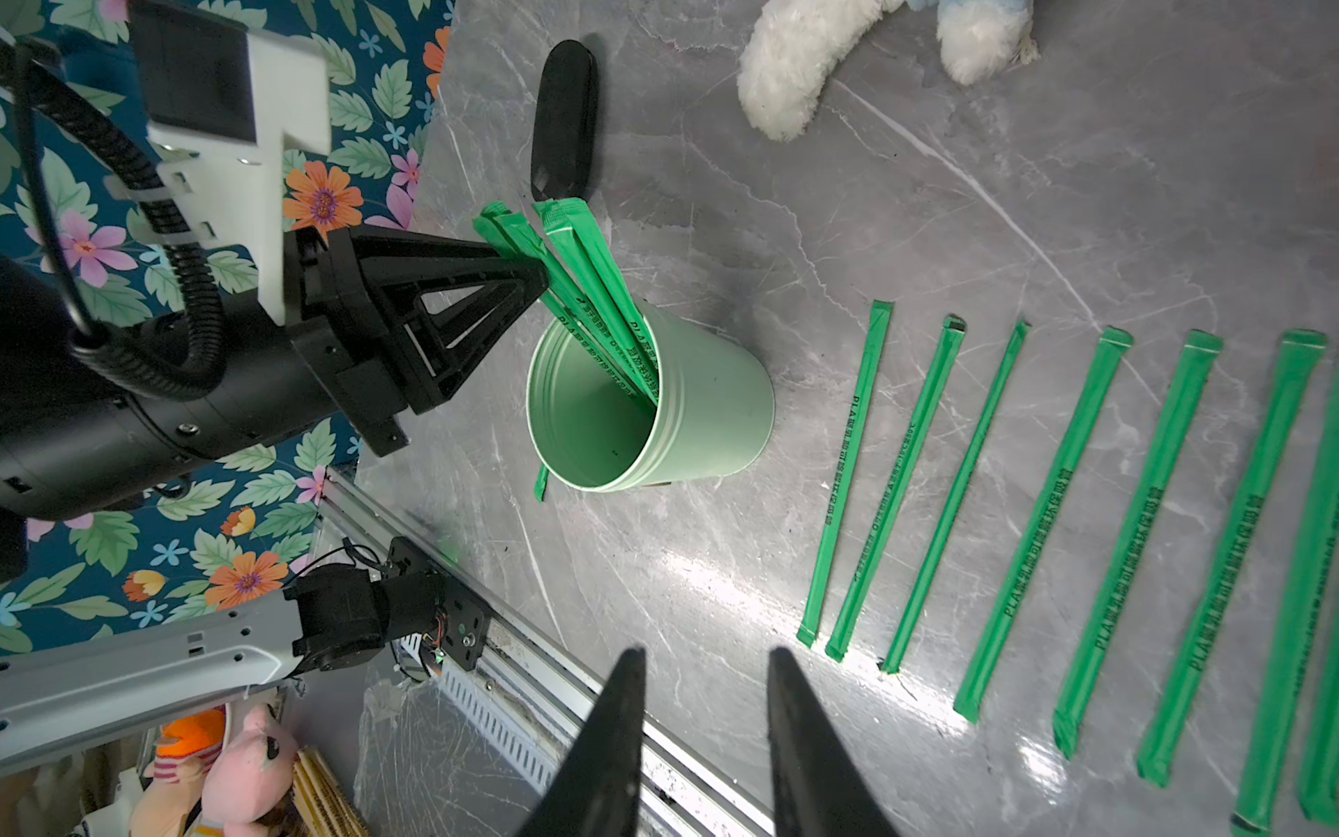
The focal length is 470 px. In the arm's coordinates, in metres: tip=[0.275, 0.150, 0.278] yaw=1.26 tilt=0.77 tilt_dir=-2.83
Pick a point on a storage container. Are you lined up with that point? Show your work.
Storage container: pixel (716, 413)
Where the gripper would land if lowered vertically: (885, 538)
Error right in the image ≈ -0.080 m
Error up in the image ≈ 0.074 m
Image right, in the arm's axes = (cos(yaw), sin(yaw)) = (cos(1.26), sin(1.26)) = (0.306, 0.952)
Image up, in the arm's axes = (-sin(yaw), cos(yaw)) = (-0.952, 0.306)
Move = error right × image right + error up × image up = -0.080 × (0.306, 0.952) + 0.074 × (-0.952, 0.306) = (-0.095, -0.054) m
New position = tip + move = (0.275, 0.150) + (-0.095, -0.054) = (0.180, 0.096) m
Length of the move = √((-0.095)² + (-0.054)²) = 0.109 m
Lined up (within 0.02 m)? 0.109 ≥ 0.02, so no
